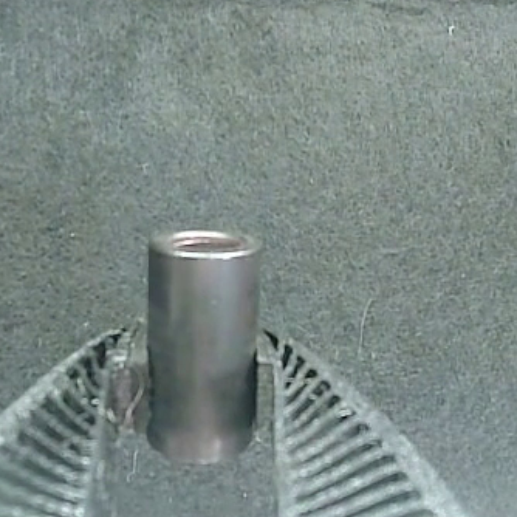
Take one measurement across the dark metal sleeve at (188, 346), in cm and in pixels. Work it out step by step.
Real span: about 1.9 cm
Edge pixels: (148, 344), (254, 350)
Span in the image = sqrt((254 - 148)^2 + (350 - 344)^2) = 106 px
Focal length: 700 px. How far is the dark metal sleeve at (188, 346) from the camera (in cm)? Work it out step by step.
Distance from the camera = focal length * real span / span in the image = 700 * 1.9 / 106 = 12.5 cm
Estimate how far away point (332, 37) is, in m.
0.19
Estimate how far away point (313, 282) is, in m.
0.17
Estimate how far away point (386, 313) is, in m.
0.17
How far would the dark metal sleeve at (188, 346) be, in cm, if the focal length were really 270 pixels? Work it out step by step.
Distance from the camera = focal length * real span / span in the image = 270 * 1.9 / 106 = 4.8 cm
